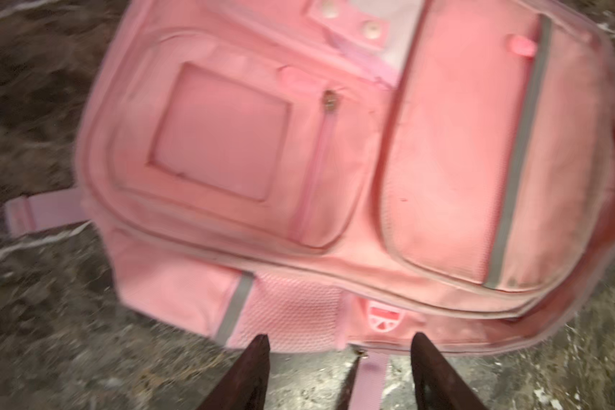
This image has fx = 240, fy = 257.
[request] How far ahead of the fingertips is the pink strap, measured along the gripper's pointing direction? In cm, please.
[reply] 6.5 cm
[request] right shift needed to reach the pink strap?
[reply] yes
